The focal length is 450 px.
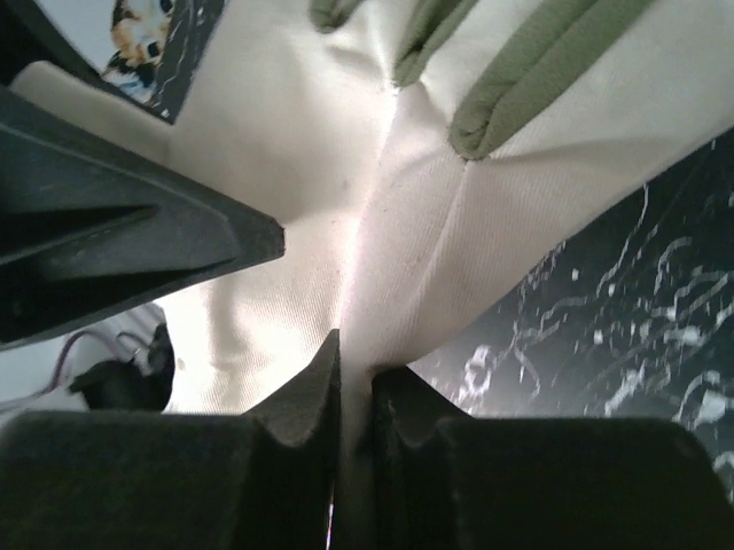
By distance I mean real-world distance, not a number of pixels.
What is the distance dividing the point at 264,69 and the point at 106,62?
2.005ft

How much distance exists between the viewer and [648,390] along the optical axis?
0.315 m

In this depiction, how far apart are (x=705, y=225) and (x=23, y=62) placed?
1.195 ft

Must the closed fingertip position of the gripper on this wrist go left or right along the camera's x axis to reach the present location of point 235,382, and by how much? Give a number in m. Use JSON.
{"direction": "left", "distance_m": 0.042}

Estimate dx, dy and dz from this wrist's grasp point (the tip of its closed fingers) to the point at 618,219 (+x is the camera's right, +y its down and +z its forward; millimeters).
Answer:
(181, -63, 169)

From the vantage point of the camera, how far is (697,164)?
0.292m

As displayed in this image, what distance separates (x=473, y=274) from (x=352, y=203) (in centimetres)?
4.4

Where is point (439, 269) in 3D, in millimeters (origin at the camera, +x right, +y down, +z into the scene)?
(15, -2, 92)

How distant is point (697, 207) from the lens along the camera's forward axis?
0.962 feet

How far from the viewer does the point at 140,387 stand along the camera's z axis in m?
0.488

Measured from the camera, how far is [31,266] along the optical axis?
12.1 cm

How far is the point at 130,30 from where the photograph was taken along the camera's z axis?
592 millimetres

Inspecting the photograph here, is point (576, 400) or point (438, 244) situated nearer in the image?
point (438, 244)

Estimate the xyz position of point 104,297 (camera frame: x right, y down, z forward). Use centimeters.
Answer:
(-7.5, 0.5, 12.7)

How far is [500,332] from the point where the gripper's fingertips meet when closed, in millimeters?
246

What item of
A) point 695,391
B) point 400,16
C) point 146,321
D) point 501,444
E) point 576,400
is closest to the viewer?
point 501,444

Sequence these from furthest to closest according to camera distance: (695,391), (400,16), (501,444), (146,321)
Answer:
1. (146,321)
2. (695,391)
3. (400,16)
4. (501,444)

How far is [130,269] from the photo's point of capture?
0.127 m

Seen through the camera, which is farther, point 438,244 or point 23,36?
point 23,36

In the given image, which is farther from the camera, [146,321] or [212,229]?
[146,321]

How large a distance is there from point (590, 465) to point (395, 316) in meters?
0.063

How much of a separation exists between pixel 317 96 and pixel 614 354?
30.0 centimetres

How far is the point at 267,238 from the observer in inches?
5.15

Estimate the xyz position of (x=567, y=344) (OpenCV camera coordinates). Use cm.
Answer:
(15.2, 4.9, 34.1)

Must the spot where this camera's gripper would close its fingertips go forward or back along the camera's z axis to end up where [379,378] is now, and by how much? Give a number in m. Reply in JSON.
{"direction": "back", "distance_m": 0.050}

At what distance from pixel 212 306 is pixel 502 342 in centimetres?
27.7

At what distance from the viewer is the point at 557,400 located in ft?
1.138
